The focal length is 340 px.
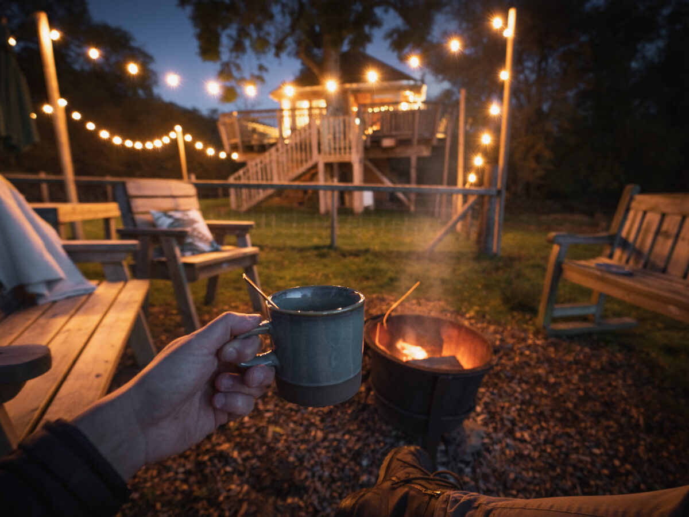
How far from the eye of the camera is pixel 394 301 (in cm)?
373

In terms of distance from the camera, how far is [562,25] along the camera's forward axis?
13.0m

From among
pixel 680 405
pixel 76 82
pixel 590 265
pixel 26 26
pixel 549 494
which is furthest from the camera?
pixel 76 82

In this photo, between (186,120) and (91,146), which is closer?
(91,146)

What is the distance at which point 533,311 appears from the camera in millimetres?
3658

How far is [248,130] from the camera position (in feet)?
39.3

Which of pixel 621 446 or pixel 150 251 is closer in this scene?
pixel 621 446

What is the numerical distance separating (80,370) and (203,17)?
586 inches

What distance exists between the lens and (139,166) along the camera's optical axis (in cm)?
1769

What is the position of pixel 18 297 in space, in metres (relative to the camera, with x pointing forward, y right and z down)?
(1.90, -1.87, 0.23)

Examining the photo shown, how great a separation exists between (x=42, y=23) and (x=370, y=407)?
19.9 ft

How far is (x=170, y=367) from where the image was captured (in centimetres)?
83

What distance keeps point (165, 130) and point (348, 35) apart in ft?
40.7

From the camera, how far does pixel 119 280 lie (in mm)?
2397

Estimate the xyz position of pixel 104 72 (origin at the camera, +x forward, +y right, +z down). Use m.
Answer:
(16.88, -12.21, -9.43)

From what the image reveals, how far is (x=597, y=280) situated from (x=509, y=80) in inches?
160

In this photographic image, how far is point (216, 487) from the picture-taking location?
1614 millimetres

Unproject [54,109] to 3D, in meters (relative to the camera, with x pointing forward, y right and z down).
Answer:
(4.58, -4.00, -2.06)

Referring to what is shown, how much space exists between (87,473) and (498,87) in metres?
16.7

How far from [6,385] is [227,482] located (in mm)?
1136

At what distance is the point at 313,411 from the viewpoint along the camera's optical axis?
212 cm

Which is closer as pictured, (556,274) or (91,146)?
(556,274)

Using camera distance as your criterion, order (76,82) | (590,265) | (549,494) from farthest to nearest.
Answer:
(76,82), (590,265), (549,494)
